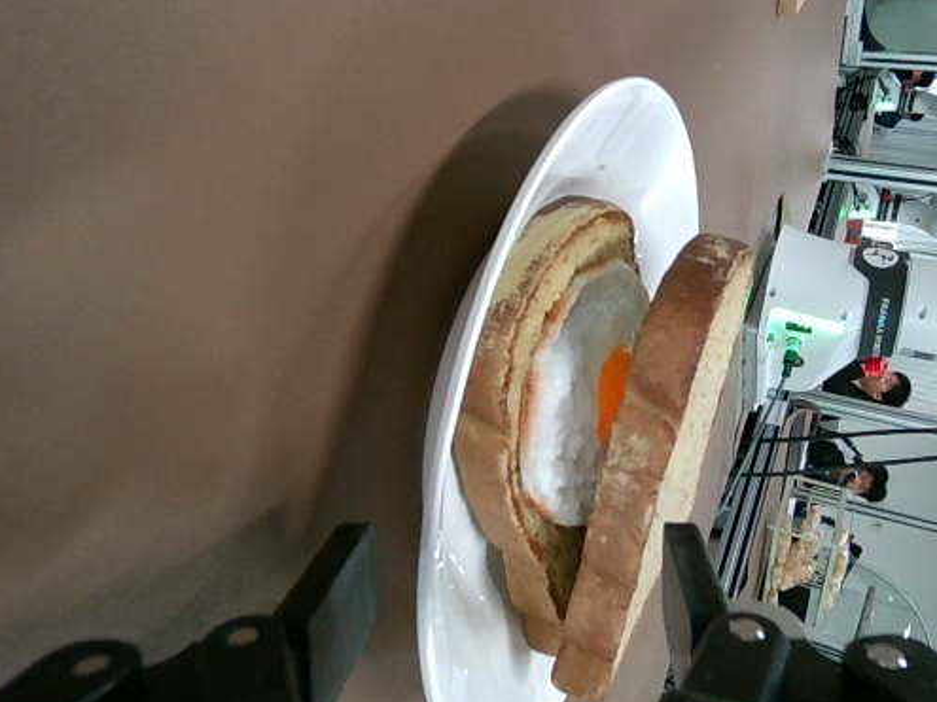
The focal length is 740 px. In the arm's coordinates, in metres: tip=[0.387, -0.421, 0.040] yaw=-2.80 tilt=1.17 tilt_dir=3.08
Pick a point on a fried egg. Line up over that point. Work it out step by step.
Fried egg: pixel (578, 403)
Spot straight below the gripper: (349, 497)
Offset right in the picture ≈ 0.068 m
Offset up in the picture ≈ -0.007 m, ignoring height (the point only appears above the landing spot because of the viewpoint)
Picture right, in the arm's axes = (cos(yaw), sin(yaw)) = (cos(-2.80), sin(-2.80)) = (-0.942, -0.335)
Picture up, in the arm's axes = (-sin(yaw), cos(yaw)) = (0.335, -0.942)
Move = offset right · picture right + offset up · picture up = 0.068 · (-0.942, -0.335) + (-0.007) · (0.335, -0.942) = (-0.066, -0.016) m
New position = tip + move = (0.387, -0.421) + (-0.066, -0.016) = (0.321, -0.437) m
Distance to move = √((-0.066)² + (-0.016)²) = 0.068 m
Lined up before the move (within 0.02 m)? 0.068 ≥ 0.02, so no
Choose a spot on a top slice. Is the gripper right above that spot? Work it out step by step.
Top slice: pixel (644, 479)
Spot straight below the gripper: (349, 497)
Offset right in the picture ≈ 0.050 m
Offset up in the picture ≈ -0.015 m, ignoring height (the point only appears above the landing spot because of the viewpoint)
Picture right, in the arm's axes = (cos(yaw), sin(yaw)) = (cos(-2.80), sin(-2.80)) = (-0.942, -0.335)
Picture up, in the arm's axes = (-sin(yaw), cos(yaw)) = (0.335, -0.942)
Move = offset right · picture right + offset up · picture up = 0.050 · (-0.942, -0.335) + (-0.015) · (0.335, -0.942) = (-0.052, -0.003) m
New position = tip + move = (0.387, -0.421) + (-0.052, -0.003) = (0.335, -0.424) m
Distance to move = √((-0.052)² + (-0.003)²) = 0.052 m
Lined up (within 0.02 m)? 0.052 ≥ 0.02, so no
